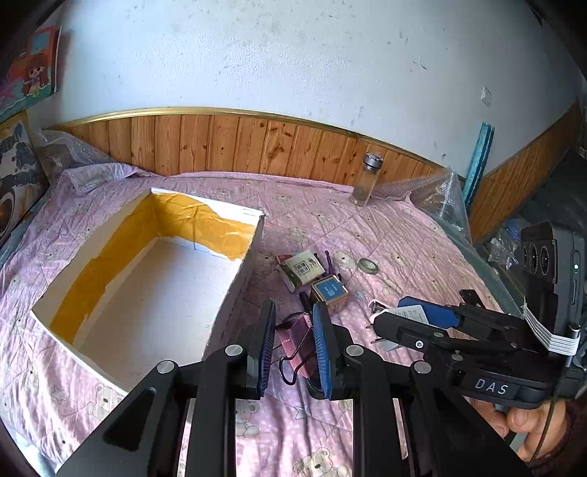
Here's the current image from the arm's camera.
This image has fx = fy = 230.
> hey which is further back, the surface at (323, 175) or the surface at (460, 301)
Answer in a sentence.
Depth comparison of the surface at (323, 175) and the surface at (460, 301): the farther is the surface at (323, 175).
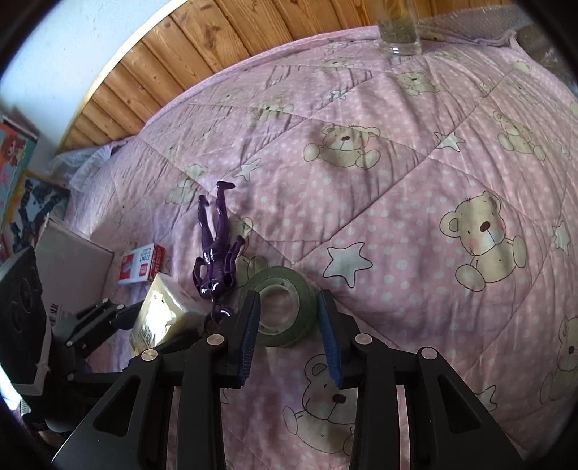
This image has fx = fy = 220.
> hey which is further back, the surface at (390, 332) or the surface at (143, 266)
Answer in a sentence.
Depth comparison of the surface at (390, 332) and the surface at (143, 266): the farther is the surface at (143, 266).
